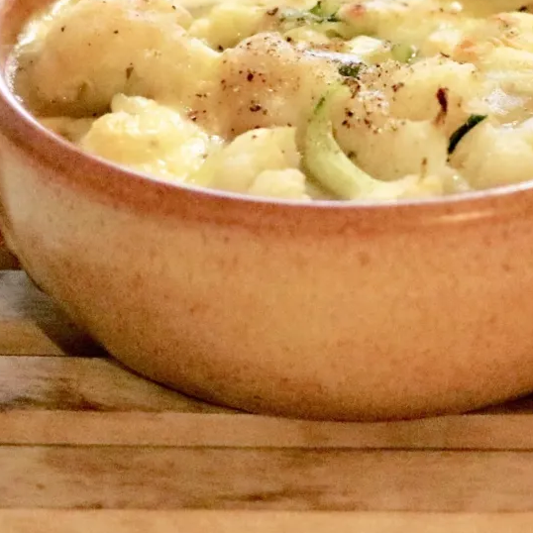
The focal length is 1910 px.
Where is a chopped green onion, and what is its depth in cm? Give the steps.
Pixel: (337, 159)
Opposite edges: (311, 114), (366, 199)
Size in the image = sqrt((366 - 311)^2 + (199 - 114)^2) = 101 px
Physical size ≈ 1.8 cm
Depth = focal length * physical size / size in the image = 1910 * 1.8 / 101 = 34.0 cm
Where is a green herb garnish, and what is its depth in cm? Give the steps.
Pixel: (312, 14)
Opposite edges: (280, 16), (336, 13)
Size in the image = sqrt((336 - 280)^2 + (16 - 13)^2) = 56 px
Physical size ≈ 1.1 cm
Depth = focal length * physical size / size in the image = 1910 * 1.1 / 56 = 37.5 cm
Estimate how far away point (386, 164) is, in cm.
34.8
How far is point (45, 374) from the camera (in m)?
0.36
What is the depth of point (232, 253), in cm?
32.7
